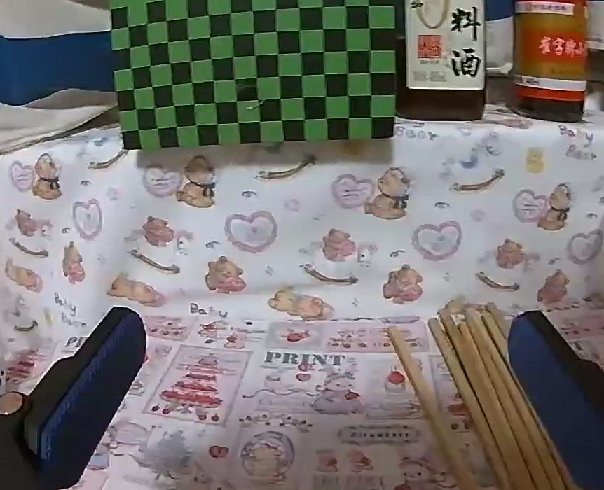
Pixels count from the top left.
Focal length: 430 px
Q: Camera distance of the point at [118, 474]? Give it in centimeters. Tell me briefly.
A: I'd estimate 19.2 centimeters.
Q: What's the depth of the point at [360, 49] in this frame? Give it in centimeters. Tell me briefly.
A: 22.3 centimeters or so.
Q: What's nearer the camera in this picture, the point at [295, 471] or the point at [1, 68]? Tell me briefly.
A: Should be the point at [295, 471].
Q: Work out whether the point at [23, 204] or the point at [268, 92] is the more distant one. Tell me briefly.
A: The point at [23, 204] lies farther out.
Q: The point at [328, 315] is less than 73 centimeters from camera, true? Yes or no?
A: yes
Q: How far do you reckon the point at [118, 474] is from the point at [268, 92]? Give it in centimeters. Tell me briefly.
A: Around 23.1 centimeters, point to point.
